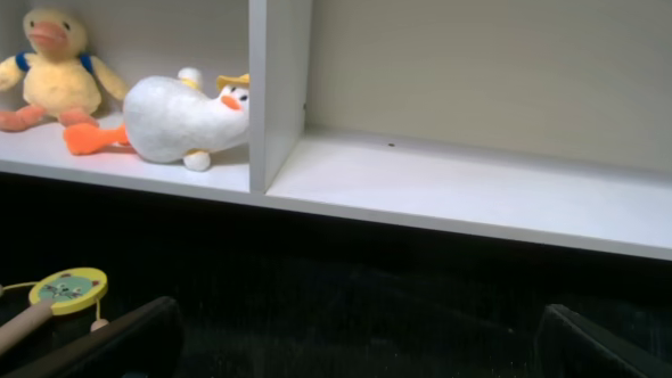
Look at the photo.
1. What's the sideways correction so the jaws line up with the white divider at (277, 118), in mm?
left by 90
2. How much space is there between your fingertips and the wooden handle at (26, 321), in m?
0.287
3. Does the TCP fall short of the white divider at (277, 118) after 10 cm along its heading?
yes
